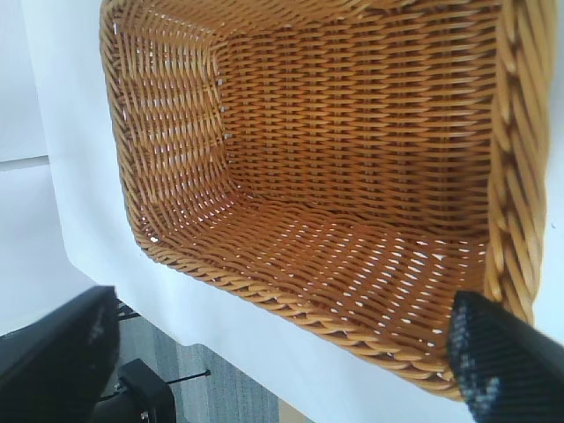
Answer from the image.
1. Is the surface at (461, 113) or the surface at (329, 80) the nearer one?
The surface at (461, 113).
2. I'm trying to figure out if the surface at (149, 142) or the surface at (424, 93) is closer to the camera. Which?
The surface at (424, 93).
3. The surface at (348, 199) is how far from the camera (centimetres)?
Approx. 29.6 cm.
